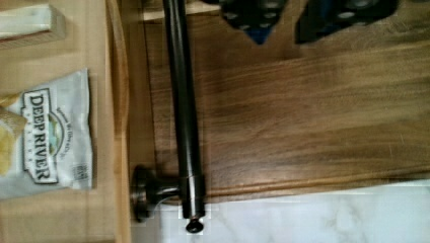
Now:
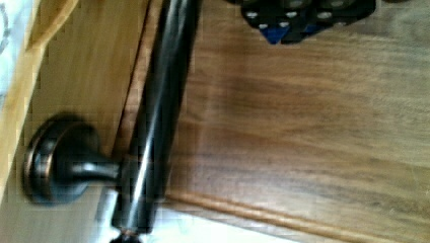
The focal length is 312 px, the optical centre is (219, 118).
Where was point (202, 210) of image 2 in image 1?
[223, 197]
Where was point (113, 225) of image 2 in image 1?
[185, 217]
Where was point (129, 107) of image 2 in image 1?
[157, 148]
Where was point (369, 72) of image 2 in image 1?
[295, 83]
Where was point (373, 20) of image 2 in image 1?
[289, 50]
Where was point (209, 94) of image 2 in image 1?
[206, 124]
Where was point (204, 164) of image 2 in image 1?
[216, 169]
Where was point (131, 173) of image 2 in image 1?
[186, 186]
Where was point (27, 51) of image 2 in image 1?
[115, 139]
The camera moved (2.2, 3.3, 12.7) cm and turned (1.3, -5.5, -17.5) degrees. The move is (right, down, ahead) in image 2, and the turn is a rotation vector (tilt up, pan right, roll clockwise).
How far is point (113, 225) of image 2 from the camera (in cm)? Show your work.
Same point in image 1: (185, 217)
Lens distortion: small
Corrected for the turn = (185, 217) rotated by (-1.3, 5.5, 17.5) degrees = (185, 213)
Shift in x = 185 − 113 = 72 px
Pixels from centre = 185 − 219 = -34 px
Depth = (focal length × move right − pixels from centre × move ahead) / shift = (312 × 2.2 − (-34) × 12.7) / 72 = (686.4 − (-431.8)) / 72 = 1118.2 / 72 = 15.5 cm
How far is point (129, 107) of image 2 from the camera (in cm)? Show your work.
Same point in image 1: (157, 148)
Lens distortion: small
Corrected for the turn = (157, 148) rotated by (-1.3, 5.5, 17.5) degrees = (180, 139)
Shift in x = 180 − 129 = 51 px
Pixels from centre = 180 − 219 = -39 px
Depth = (focal length × move right − pixels from centre × move ahead) / shift = (312 × 2.2 − (-39) × 12.7) / 51 = (686.4 − (-495.3)) / 51 = 1181.7 / 51 = 23.2 cm
